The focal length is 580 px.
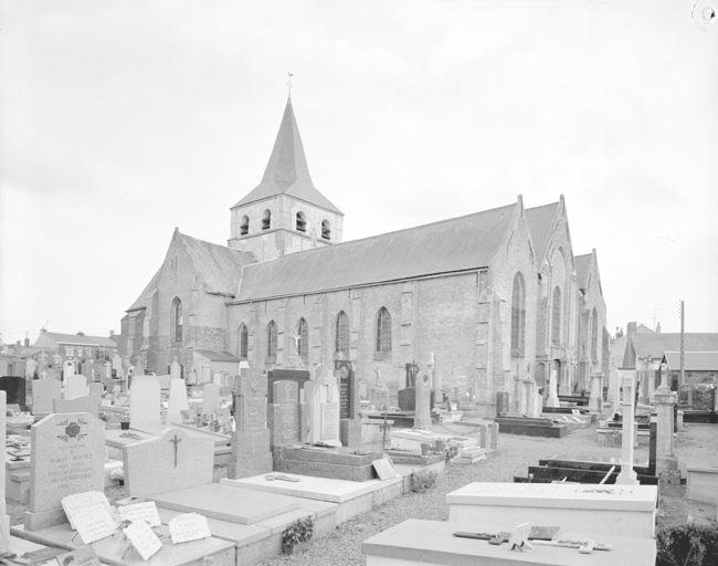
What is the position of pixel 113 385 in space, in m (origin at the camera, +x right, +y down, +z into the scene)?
(-9.68, 4.02, 22.94)

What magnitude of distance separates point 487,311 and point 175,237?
20.6 m

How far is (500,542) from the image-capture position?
4.04 metres

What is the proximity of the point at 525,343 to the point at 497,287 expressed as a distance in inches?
160

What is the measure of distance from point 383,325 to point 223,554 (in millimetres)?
21996

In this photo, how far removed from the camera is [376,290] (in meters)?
27.2

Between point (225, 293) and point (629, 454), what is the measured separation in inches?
1142

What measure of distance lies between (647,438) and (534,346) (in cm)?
1319

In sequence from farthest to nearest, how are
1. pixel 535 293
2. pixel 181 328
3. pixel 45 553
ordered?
pixel 181 328, pixel 535 293, pixel 45 553

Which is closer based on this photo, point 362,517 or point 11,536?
point 11,536

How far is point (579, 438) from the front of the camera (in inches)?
629

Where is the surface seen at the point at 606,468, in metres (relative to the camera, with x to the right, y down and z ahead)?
(3.84, 2.86, 9.02)

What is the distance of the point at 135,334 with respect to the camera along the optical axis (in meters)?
36.9

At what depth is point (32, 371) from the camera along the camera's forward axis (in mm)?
22453

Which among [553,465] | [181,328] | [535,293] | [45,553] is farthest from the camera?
[181,328]

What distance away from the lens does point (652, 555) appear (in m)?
3.77

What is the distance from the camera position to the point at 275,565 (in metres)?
5.70

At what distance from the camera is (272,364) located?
31766 millimetres

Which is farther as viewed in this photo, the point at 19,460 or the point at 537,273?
the point at 537,273

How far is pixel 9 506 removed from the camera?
775 cm

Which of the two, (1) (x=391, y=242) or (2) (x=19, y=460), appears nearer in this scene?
(2) (x=19, y=460)

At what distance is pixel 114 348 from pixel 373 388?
60.2m

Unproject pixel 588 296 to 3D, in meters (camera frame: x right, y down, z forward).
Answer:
(13.82, 0.83, 35.12)
